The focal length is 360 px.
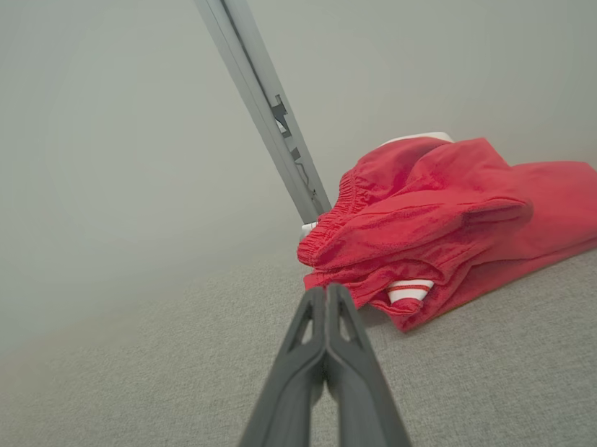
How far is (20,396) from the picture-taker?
401 mm

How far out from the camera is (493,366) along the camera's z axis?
0.601 ft

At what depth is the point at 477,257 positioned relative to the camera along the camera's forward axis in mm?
224

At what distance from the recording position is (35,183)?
77.0cm

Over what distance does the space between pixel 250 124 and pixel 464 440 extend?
24.71 inches

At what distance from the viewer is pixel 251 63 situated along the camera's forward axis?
2.178 ft

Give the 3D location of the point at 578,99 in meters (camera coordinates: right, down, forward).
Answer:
(0.509, -0.228, 0.630)

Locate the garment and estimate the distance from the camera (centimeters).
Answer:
(459, 223), 21.6 centimeters

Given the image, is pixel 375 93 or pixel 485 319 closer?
pixel 485 319

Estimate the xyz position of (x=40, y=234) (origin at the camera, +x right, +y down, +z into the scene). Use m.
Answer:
(-0.575, 0.026, 0.823)

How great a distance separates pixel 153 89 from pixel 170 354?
1.673 ft

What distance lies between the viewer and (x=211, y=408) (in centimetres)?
26.0

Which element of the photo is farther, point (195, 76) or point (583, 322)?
point (195, 76)

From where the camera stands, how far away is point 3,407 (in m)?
0.40

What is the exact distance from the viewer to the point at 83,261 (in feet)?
2.76

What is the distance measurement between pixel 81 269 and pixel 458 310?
87.2cm

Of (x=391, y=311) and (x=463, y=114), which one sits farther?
(x=463, y=114)

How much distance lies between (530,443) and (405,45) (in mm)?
632
